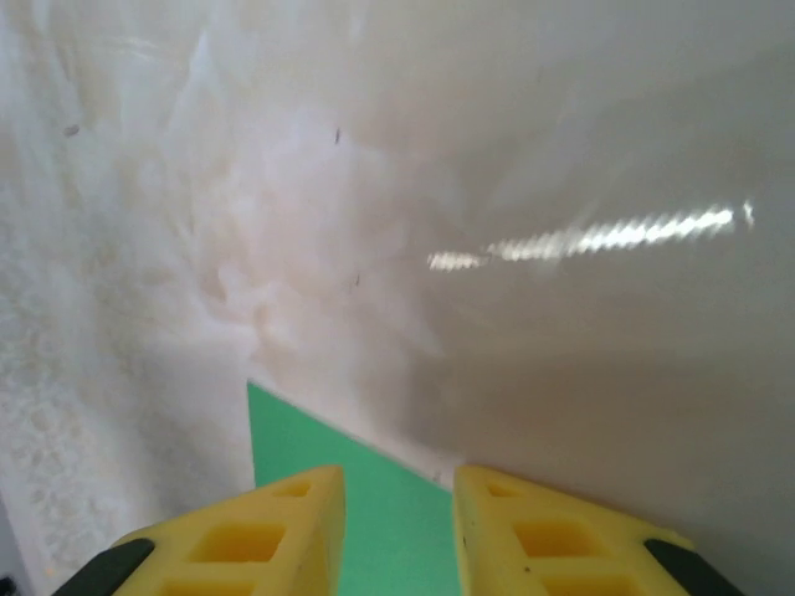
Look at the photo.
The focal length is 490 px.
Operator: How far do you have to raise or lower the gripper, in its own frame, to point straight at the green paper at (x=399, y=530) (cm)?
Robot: It's 2.0 centimeters down in the gripper's frame.
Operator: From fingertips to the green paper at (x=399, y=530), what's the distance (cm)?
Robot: Around 2.1 centimeters to the green paper at (x=399, y=530).
